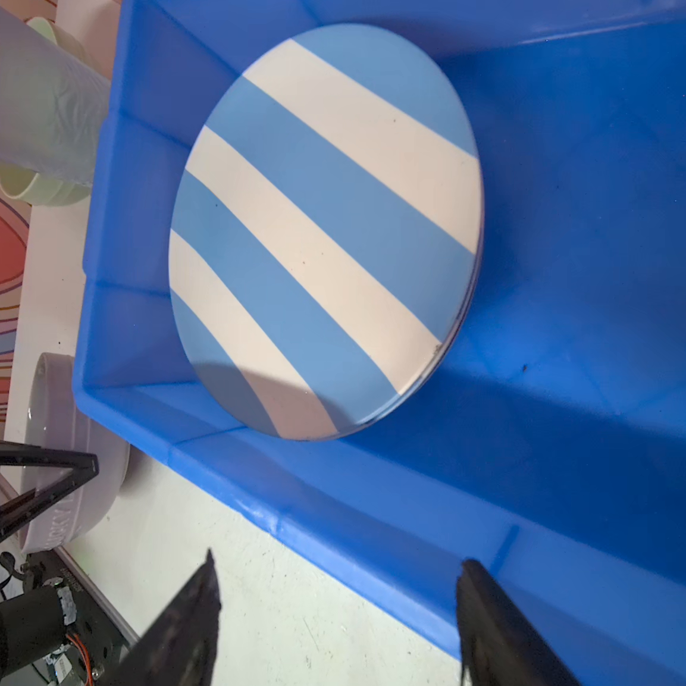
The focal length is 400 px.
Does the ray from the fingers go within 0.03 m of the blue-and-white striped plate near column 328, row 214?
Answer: nope
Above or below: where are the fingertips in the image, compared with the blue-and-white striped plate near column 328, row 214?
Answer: below
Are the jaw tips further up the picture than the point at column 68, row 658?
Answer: yep
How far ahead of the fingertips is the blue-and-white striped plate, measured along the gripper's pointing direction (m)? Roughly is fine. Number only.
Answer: 0.16
